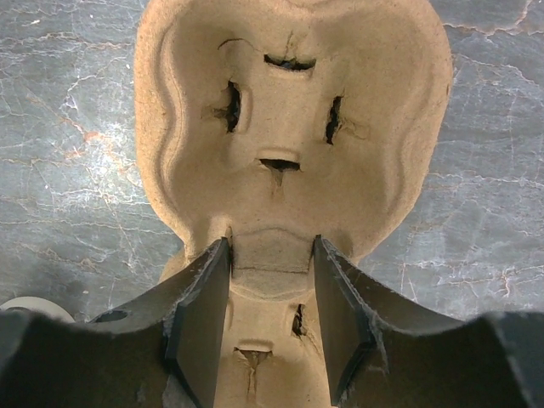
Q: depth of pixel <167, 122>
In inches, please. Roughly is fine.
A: The depth is 5 in.
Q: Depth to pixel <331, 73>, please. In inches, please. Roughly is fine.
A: 6 in.
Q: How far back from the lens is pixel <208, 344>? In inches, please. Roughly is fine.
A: Roughly 4 in from the viewpoint.
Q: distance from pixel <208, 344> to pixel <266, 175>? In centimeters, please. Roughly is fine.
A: Around 9 cm, point to point.
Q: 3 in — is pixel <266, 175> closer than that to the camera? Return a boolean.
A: False
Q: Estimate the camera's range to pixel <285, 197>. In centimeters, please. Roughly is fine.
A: It's 16 cm away.
